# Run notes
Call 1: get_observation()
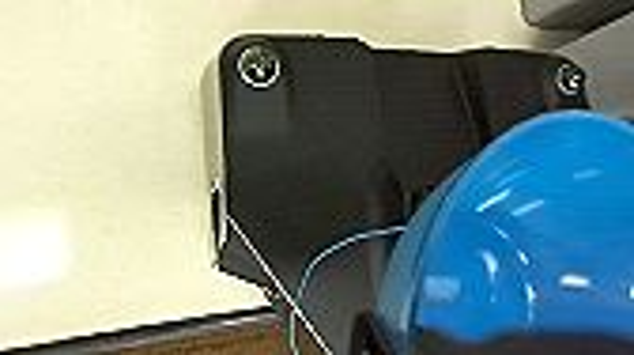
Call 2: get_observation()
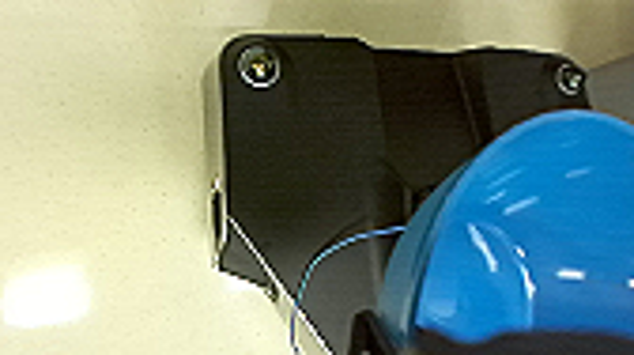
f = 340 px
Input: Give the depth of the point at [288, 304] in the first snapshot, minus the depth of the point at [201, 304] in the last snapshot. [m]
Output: -0.285 metres
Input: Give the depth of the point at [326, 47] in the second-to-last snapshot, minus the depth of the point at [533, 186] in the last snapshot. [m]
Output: 0.319 metres
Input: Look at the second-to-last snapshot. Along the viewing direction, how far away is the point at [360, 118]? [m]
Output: 0.477 metres
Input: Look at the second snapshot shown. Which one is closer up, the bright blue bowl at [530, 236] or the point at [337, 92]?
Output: The bright blue bowl at [530, 236]
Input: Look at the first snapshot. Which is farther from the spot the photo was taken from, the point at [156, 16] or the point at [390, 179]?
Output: The point at [156, 16]
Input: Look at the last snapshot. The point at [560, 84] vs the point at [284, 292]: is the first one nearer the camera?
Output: No
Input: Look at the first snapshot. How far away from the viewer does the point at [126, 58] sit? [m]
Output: 0.699 metres
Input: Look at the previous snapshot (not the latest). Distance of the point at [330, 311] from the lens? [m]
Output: 0.410 metres
